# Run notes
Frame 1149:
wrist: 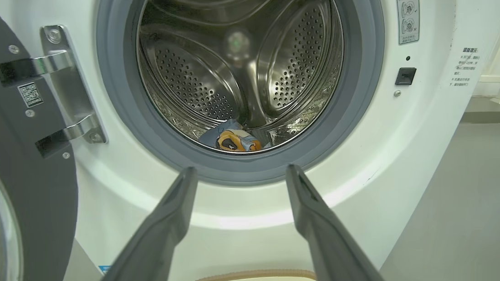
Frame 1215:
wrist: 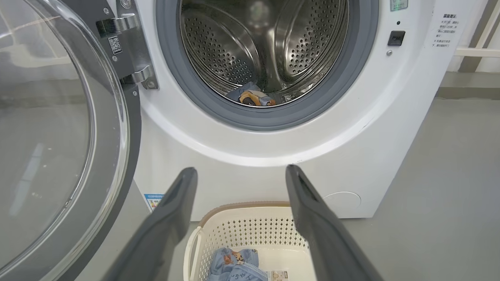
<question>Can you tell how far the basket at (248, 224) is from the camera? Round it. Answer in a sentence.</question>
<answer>The estimated depth of the basket at (248, 224) from the camera is 0.52 meters.</answer>
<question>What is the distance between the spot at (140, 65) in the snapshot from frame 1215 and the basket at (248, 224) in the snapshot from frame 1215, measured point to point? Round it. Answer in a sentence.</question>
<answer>The spot at (140, 65) in the snapshot from frame 1215 and the basket at (248, 224) in the snapshot from frame 1215 are 0.39 meters apart.</answer>
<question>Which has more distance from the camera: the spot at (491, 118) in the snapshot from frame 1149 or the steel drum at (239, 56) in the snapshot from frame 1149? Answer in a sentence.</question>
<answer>Looking at the steel drum at (239, 56) in the snapshot from frame 1149 and the spot at (491, 118) in the snapshot from frame 1149, the one further back is the spot at (491, 118) in the snapshot from frame 1149.</answer>
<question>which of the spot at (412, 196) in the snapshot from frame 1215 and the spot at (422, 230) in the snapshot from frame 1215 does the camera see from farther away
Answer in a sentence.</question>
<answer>Comparing the spot at (422, 230) in the snapshot from frame 1215 and the spot at (412, 196) in the snapshot from frame 1215, the more distant object is the spot at (412, 196) in the snapshot from frame 1215.</answer>
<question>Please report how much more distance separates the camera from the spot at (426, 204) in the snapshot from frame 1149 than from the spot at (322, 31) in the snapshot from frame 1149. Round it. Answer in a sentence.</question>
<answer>How much farther the spot at (426, 204) in the snapshot from frame 1149 is than the spot at (322, 31) in the snapshot from frame 1149 from the camera: 0.16 meters.</answer>
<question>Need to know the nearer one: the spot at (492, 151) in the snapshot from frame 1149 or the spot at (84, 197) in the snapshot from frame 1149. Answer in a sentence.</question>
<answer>For the spot at (492, 151) in the snapshot from frame 1149 versus the spot at (84, 197) in the snapshot from frame 1149, closer to the camera is the spot at (84, 197) in the snapshot from frame 1149.</answer>
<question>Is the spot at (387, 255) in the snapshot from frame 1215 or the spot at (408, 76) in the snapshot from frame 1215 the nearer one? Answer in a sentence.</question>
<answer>Looking at the spot at (387, 255) in the snapshot from frame 1215 and the spot at (408, 76) in the snapshot from frame 1215, what sits nearer the lens is the spot at (408, 76) in the snapshot from frame 1215.</answer>
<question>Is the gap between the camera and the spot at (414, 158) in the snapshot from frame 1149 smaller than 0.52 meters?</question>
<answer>yep</answer>
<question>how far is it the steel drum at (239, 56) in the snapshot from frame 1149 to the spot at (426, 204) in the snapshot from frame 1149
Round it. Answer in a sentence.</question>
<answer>Going straight from the steel drum at (239, 56) in the snapshot from frame 1149 to the spot at (426, 204) in the snapshot from frame 1149 covers 0.71 meters.</answer>
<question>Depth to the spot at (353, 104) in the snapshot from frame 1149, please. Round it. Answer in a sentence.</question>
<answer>Seen from the camera, the spot at (353, 104) in the snapshot from frame 1149 lies at a depth of 0.29 meters.</answer>
